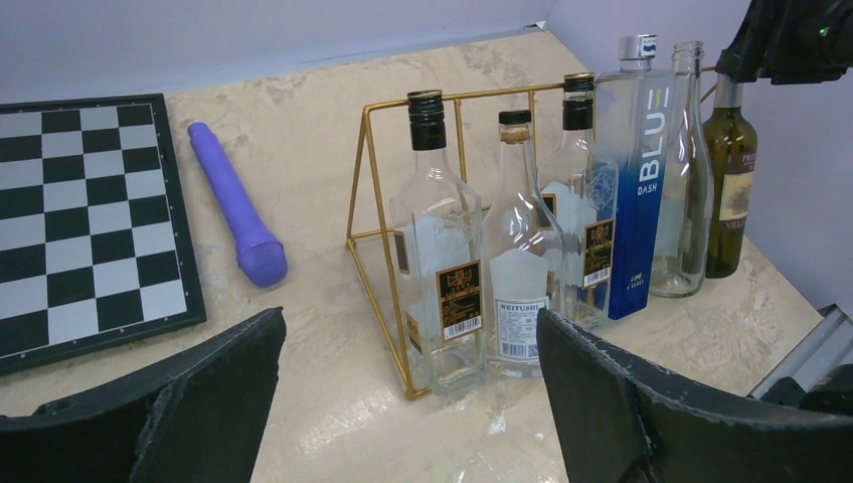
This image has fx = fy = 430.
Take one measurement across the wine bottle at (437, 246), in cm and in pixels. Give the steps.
Actual size ≈ 27.7 cm
Endpoints: (428, 90), (446, 394)
Apparent size = sqrt((446 - 428)^2 + (394 - 90)^2) = 305 px
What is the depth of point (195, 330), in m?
0.423
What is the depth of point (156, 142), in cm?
49.8
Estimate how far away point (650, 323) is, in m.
0.566
